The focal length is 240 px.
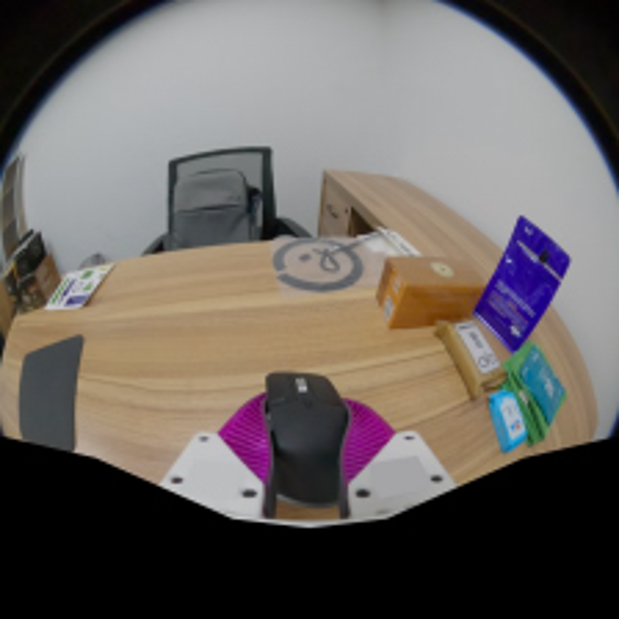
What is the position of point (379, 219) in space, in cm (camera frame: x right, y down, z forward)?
(19.0, -24.1, 60.7)

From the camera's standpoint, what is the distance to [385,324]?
12.78 inches

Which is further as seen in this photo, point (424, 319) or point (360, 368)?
point (424, 319)

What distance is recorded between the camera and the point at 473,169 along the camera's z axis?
2.143 feet

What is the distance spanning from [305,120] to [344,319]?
1369 millimetres

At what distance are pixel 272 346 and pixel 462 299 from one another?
0.274 meters

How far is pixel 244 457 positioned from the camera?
3.22 inches

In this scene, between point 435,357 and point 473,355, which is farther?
point 435,357

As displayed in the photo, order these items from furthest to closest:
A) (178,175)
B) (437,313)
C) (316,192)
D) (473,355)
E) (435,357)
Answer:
(316,192) → (178,175) → (437,313) → (435,357) → (473,355)

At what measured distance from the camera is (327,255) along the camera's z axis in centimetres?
44.0

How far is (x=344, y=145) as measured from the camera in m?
1.244

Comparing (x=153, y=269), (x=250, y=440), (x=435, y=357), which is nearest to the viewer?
(x=250, y=440)

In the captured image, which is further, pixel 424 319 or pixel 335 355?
pixel 424 319

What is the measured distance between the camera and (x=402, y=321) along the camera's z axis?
0.309 metres

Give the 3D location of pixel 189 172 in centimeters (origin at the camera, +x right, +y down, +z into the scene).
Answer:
(-46.5, -52.3, 73.6)

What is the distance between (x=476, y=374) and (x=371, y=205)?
1.981 feet

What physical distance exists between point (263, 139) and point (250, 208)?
2.450 ft

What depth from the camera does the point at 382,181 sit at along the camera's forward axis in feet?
3.338

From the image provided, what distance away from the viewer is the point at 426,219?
669 millimetres

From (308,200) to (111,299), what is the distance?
1.388 m

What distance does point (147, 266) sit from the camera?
0.395 m

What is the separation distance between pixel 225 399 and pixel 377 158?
162.5cm

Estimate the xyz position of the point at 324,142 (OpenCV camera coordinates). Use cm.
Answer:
(9.0, -101.3, 121.9)
